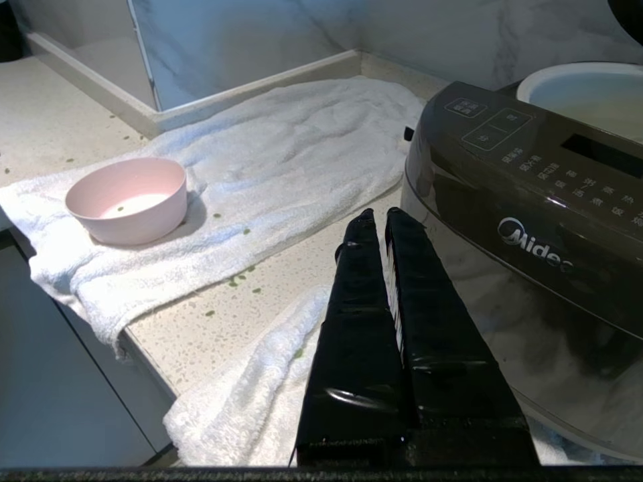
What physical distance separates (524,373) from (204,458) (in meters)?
0.216

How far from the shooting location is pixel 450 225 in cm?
24.1

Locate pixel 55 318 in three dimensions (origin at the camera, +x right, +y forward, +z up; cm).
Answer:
(-39.7, 66.5, -11.6)

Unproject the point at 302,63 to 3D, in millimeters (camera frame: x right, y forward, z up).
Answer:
(-33, 729, 300)

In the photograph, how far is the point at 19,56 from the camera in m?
0.850

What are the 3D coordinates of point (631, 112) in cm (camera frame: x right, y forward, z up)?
(29.9, 39.1, 12.5)

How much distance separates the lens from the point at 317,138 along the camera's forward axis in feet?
2.025

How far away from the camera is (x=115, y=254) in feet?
1.431

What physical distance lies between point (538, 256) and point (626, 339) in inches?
2.16

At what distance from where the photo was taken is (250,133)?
62.4 cm

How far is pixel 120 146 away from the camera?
0.612m

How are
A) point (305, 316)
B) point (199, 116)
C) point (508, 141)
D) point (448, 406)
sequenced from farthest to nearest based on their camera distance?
1. point (199, 116)
2. point (305, 316)
3. point (508, 141)
4. point (448, 406)

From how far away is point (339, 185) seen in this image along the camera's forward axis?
0.529 m

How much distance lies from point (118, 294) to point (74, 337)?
0.382 metres

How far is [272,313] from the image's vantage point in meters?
0.388

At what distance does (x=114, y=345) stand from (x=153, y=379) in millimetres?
49

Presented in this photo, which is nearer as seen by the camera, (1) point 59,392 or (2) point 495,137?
(2) point 495,137

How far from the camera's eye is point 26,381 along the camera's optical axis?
68.6 cm

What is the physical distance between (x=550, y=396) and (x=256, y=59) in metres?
0.605

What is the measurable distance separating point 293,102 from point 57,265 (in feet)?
1.351

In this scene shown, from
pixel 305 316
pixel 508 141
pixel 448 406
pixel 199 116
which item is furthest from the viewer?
pixel 199 116

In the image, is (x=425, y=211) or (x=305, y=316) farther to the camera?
(x=305, y=316)
